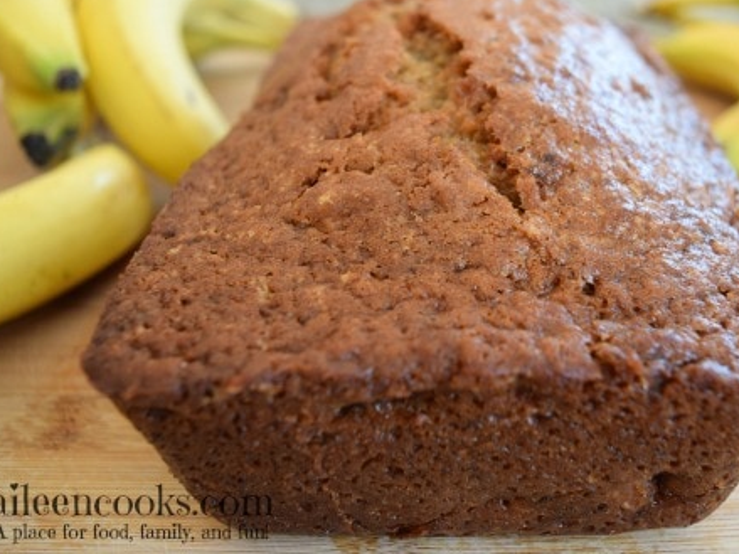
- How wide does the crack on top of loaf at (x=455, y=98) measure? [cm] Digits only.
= 1.8
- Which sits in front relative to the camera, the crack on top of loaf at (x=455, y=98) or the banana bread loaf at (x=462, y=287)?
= banana bread loaf
